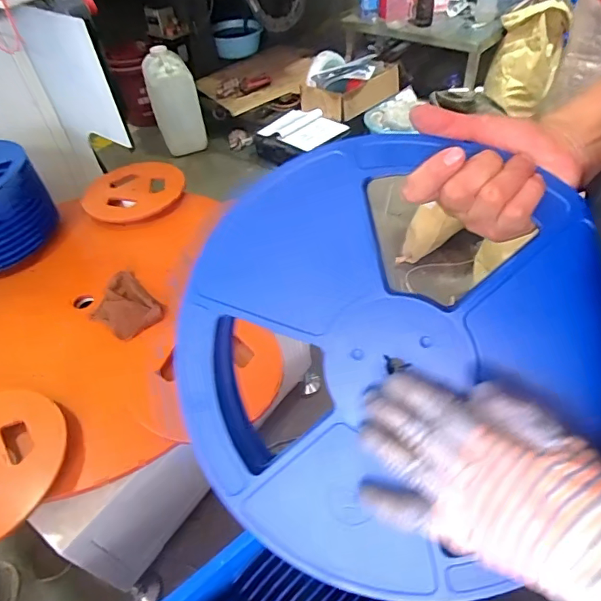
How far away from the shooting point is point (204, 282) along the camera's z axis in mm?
343

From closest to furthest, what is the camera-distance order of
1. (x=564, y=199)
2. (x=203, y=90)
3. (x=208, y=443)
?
(x=564, y=199) < (x=208, y=443) < (x=203, y=90)

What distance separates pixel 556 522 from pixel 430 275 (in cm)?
151.1

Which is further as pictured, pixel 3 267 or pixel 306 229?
pixel 3 267

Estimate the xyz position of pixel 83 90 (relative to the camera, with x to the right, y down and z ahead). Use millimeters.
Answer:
(-590, -570, 1238)

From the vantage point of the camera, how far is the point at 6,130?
1.29 m

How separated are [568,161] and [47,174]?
148.7 cm

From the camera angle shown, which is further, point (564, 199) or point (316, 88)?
point (316, 88)

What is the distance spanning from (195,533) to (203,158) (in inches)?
75.10

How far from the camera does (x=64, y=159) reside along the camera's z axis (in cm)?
140.2

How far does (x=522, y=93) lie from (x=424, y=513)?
236.6 cm

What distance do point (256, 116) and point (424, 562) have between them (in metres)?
2.50

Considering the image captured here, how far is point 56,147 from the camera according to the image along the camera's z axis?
4.488 feet

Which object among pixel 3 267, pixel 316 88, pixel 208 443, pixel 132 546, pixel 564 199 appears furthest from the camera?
pixel 316 88

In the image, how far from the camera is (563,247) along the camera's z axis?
29.8 cm

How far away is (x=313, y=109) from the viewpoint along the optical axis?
2327 mm

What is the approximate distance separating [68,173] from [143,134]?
1.04 metres

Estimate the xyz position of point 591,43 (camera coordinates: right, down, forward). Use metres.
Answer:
(0.672, -0.592, 1.052)

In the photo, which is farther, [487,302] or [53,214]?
[53,214]

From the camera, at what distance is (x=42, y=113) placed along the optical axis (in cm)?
129.0

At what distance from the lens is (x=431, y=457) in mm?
291

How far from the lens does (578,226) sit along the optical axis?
0.30m

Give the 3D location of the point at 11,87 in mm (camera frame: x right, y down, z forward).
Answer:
(-769, -568, 1215)
